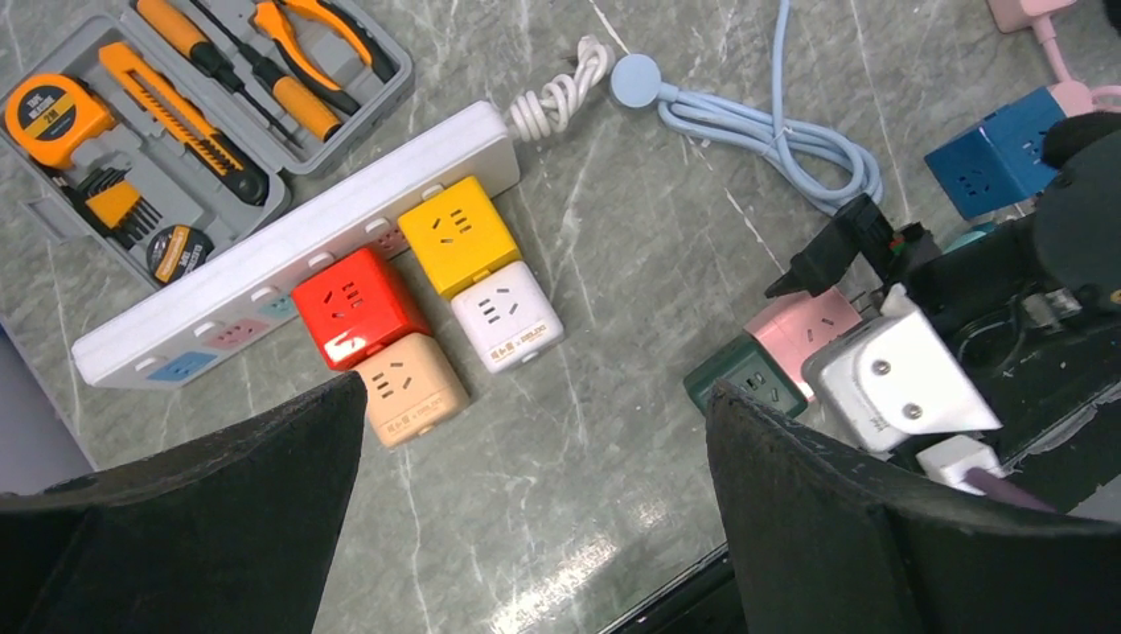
**Sweeping your eyes left to right across the picture, which one do you see second, the beige cube adapter at <418, 395> or the white plastic power strip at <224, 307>?**
The beige cube adapter.

**With x increasing rightward in the image, would sorting the list [the beige cube adapter at <418, 395>, the white plastic power strip] by ascending x leave it unchanged?**
No.

**If the image were displayed upside down on a monitor, which of the beige cube adapter at <418, 395> or the yellow cube adapter at <456, 234> would a viewer see further down the screen?**
The yellow cube adapter.

